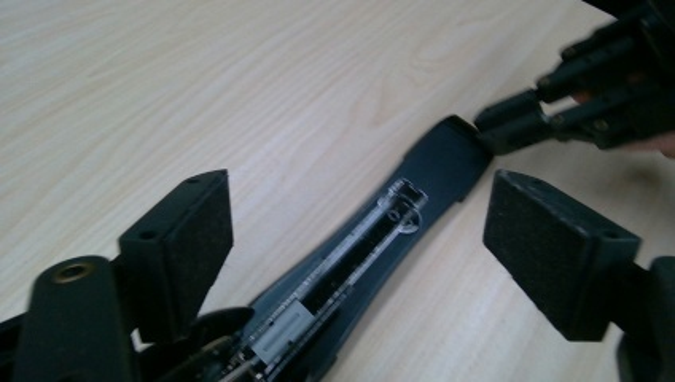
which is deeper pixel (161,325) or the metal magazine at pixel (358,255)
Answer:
The metal magazine at pixel (358,255).
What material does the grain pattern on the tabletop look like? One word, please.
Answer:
Wood
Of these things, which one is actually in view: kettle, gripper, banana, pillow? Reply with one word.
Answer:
Gripper
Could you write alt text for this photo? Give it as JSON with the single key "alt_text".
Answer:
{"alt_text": "Black gripper fingers on either side of a long dark object with a metal channel, lying on a pale tabletop, with another black mechanical hand at the upper right."}
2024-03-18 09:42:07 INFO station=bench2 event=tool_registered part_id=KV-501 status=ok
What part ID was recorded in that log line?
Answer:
Part ID KV-501
